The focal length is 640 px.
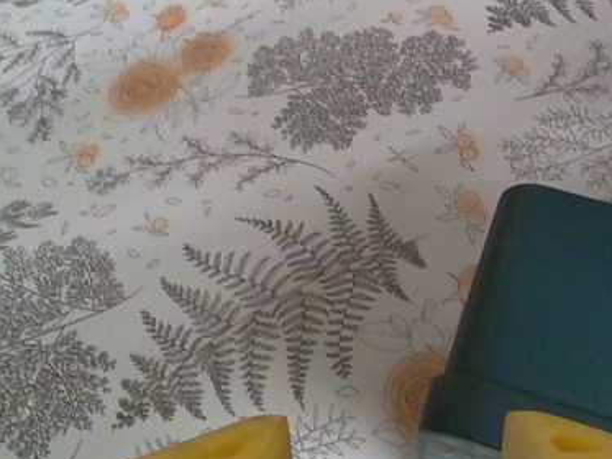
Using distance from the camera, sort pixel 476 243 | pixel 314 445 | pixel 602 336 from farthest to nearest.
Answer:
pixel 476 243 > pixel 314 445 > pixel 602 336

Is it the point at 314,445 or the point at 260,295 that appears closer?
the point at 314,445

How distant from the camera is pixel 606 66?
0.34m

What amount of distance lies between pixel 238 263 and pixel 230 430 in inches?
9.26

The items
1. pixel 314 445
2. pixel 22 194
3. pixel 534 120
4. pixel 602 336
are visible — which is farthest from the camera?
pixel 22 194

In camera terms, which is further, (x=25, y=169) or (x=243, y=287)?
(x=25, y=169)

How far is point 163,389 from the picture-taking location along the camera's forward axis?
29.8 cm

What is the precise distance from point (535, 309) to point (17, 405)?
244mm

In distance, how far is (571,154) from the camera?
0.32 m

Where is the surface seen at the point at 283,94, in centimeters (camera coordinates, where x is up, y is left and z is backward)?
(7.7, 1.2, -36.7)

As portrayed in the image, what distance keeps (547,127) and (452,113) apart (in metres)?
0.05

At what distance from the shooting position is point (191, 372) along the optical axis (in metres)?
0.30

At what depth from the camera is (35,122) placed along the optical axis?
383 millimetres

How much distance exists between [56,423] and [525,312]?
22.5cm

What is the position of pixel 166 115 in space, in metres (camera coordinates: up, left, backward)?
(0.065, 0.078, -0.371)

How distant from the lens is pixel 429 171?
0.33 m

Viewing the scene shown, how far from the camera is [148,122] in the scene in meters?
0.37

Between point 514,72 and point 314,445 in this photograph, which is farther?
point 514,72

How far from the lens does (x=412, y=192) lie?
32.4cm

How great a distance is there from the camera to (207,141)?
1.176 ft

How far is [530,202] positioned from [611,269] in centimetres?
2.9

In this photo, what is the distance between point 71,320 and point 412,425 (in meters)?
0.17

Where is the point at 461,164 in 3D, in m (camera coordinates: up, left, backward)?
(0.034, -0.082, -0.328)
